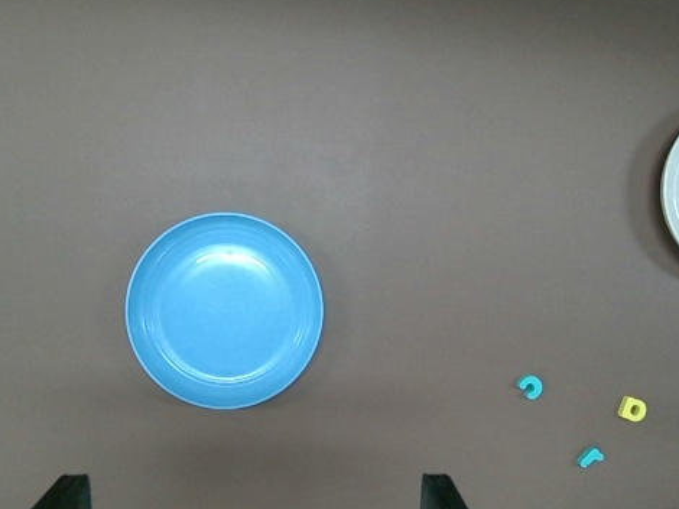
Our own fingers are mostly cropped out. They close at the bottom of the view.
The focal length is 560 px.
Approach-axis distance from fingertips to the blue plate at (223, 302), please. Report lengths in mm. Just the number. 414
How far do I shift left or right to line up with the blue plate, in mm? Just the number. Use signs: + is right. -63
